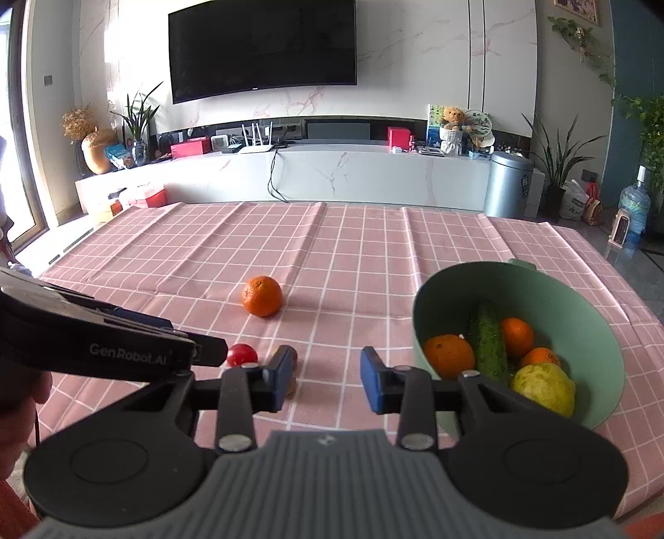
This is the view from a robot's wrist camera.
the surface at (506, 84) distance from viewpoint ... 1436 mm
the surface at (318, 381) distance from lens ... 271 mm
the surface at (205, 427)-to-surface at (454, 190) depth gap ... 1433 mm
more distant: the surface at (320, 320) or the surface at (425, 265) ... the surface at (425, 265)
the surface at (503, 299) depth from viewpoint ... 286 mm
